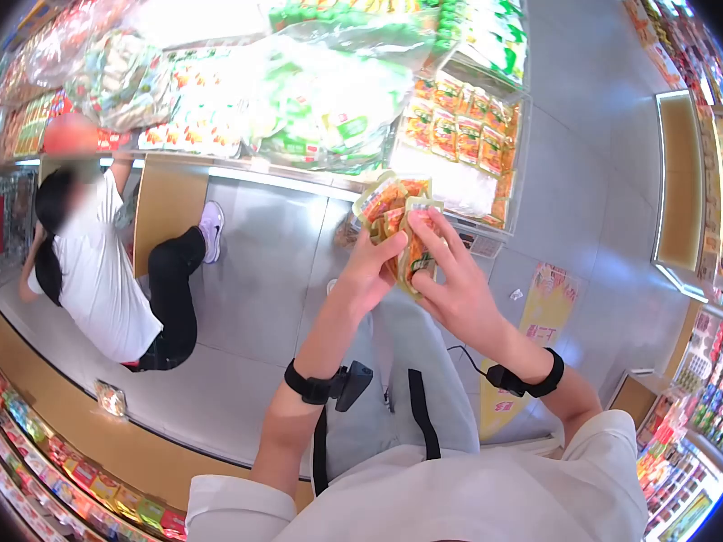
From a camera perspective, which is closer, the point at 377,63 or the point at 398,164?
the point at 377,63

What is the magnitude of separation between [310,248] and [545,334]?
1480mm

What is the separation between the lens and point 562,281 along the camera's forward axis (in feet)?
4.45

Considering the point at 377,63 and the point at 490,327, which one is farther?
the point at 377,63

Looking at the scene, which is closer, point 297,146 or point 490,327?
point 490,327

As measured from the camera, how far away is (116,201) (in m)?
0.58

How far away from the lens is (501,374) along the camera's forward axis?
0.31 metres

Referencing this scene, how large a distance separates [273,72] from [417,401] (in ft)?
2.07

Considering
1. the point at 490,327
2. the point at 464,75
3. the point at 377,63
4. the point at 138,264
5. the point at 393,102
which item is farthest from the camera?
the point at 138,264

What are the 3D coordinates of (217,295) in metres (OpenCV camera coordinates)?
(-0.671, 0.113, 1.168)

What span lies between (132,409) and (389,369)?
1.94m

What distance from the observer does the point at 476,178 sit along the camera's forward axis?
1.661 ft

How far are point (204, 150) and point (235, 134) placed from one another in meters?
0.07

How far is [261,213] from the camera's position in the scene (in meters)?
1.10

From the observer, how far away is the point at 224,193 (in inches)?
41.06

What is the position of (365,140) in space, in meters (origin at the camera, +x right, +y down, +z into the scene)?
(0.007, -0.213, 0.419)

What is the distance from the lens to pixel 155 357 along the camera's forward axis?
700 millimetres

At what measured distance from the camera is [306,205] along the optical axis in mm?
1141

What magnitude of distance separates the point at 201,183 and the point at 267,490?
1.09 metres

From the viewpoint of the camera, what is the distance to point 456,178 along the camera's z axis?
0.51m

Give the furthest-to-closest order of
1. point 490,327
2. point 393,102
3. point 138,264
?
1. point 138,264
2. point 393,102
3. point 490,327

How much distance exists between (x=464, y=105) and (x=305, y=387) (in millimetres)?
562

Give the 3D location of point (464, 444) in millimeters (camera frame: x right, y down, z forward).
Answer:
(184, 308, 399)
